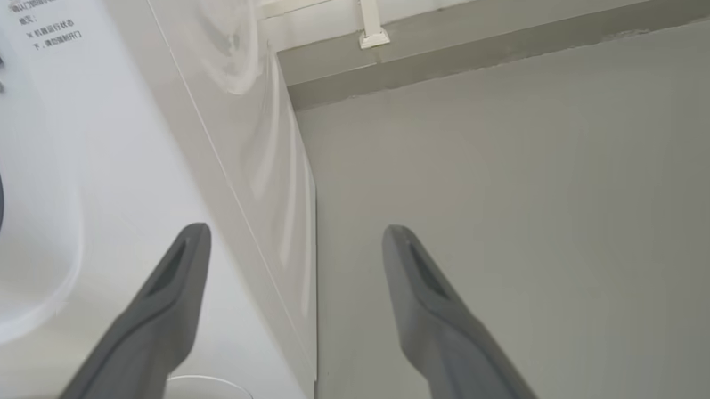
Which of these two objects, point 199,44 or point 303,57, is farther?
point 303,57

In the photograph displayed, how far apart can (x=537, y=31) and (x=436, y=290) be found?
1116mm

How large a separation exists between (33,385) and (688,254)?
796 millimetres

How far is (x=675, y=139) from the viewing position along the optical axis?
78.5 centimetres

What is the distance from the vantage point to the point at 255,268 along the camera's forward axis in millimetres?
369

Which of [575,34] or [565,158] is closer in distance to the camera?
[565,158]

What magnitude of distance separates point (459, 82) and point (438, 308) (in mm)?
1065

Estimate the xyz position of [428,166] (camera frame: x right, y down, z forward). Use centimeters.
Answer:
(13.3, -6.1, 85.2)

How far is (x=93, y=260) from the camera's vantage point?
311 mm

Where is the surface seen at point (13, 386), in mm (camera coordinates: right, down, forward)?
(-374, 208, 419)

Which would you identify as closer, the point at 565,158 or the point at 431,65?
the point at 565,158

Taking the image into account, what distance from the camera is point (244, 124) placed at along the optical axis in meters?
0.415

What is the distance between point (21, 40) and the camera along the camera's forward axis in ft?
0.681

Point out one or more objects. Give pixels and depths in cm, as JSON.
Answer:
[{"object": "grey kerb", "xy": [560, 15], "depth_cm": 106.4}]

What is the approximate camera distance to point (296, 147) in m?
0.708

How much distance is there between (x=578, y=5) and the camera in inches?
42.92

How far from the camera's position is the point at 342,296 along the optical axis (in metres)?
0.642
